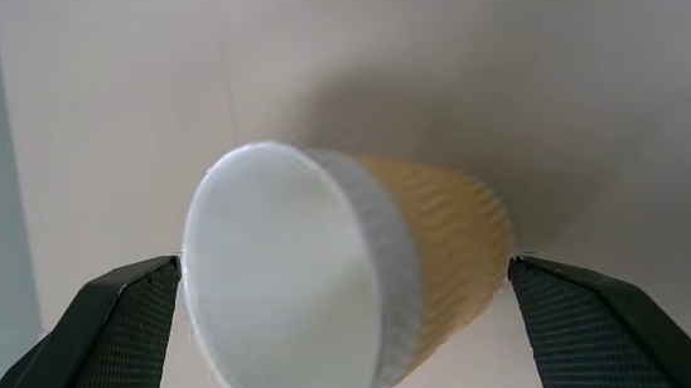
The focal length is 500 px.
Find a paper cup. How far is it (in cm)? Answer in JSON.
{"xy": [279, 292], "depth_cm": 16.3}
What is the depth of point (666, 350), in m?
0.065
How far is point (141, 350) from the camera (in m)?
0.079
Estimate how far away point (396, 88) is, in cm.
19.0
